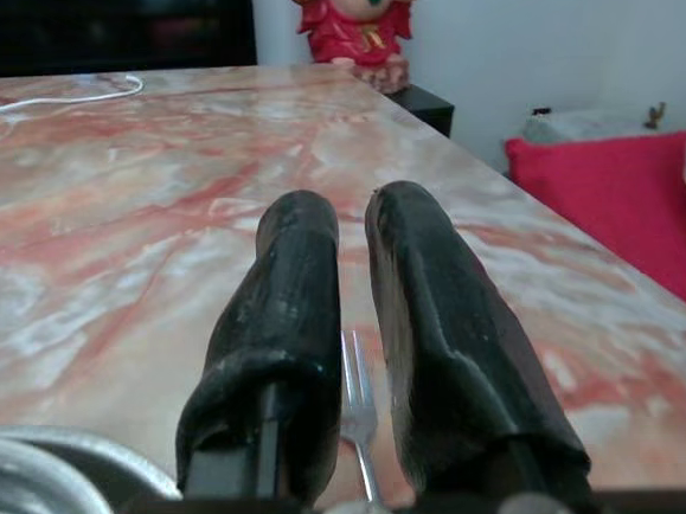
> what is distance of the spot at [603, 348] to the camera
10.5 inches
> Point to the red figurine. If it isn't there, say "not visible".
[354, 19]
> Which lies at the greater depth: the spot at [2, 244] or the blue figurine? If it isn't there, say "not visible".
not visible
